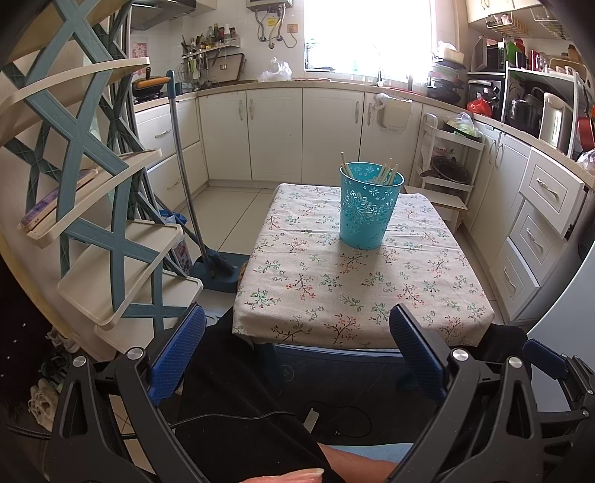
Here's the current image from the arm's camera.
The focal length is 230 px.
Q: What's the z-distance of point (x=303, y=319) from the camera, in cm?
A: 34.5cm
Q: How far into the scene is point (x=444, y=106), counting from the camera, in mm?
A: 1020mm
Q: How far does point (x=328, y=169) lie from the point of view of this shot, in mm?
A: 1491mm
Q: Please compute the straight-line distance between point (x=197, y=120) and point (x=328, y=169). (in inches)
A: 39.9in
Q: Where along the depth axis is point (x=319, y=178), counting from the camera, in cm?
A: 155.0cm
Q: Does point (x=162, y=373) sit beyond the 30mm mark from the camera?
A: yes
